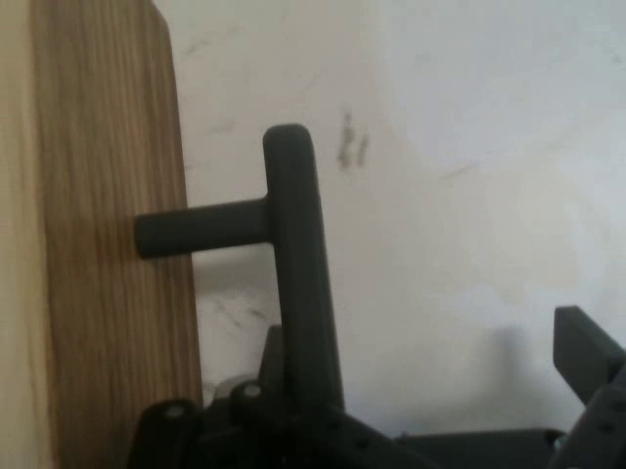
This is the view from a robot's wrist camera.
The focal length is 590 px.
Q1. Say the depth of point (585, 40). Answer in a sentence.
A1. Point (585, 40) appears at a camera distance of 23.8 cm.

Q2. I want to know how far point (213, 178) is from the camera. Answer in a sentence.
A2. Point (213, 178) has a depth from the camera of 24.7 cm.

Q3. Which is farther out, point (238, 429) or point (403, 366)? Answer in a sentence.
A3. Seen from the camera, of point (238, 429) and point (403, 366) the further one is point (403, 366).

